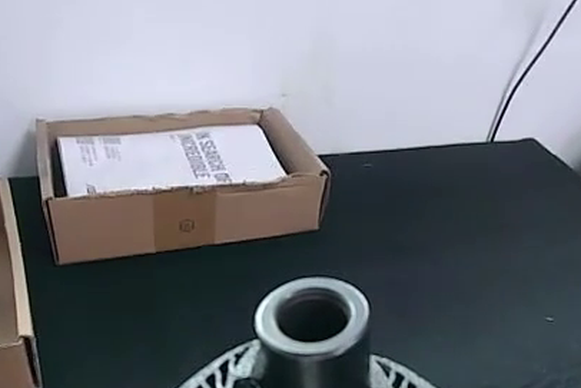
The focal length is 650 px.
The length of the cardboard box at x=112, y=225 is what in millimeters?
186

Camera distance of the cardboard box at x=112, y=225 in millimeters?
422

